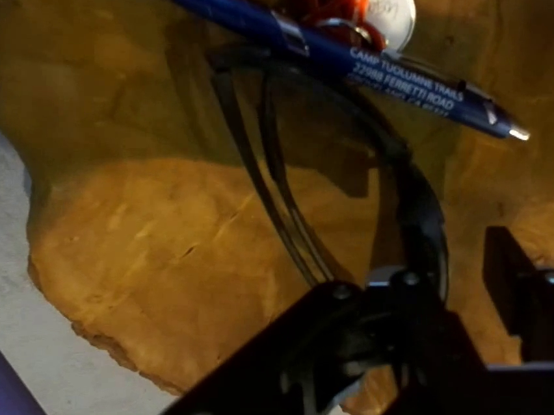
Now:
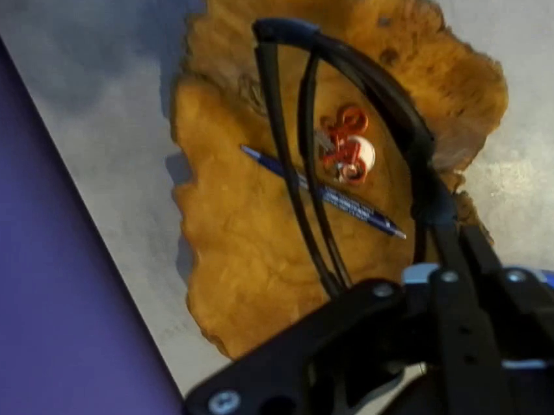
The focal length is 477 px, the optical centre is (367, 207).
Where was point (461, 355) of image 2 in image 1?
on the gripper
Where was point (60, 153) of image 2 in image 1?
out of view
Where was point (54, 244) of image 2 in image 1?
out of view
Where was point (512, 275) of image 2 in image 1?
on the gripper
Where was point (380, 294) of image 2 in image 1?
on the gripper
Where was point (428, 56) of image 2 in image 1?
out of view
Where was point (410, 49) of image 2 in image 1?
out of view
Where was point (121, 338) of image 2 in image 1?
out of view
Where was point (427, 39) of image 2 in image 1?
out of view
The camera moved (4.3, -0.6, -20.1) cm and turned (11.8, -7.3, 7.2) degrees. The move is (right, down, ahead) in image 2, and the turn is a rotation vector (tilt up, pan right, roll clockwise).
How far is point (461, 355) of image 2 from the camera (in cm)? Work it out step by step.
Same point in image 1: it moves with the camera, so can't triangulate
Depth ≈ 9.1 cm
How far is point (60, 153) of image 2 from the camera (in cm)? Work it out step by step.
Same point in image 1: out of view, so can't triangulate
Depth ≈ 37.9 cm
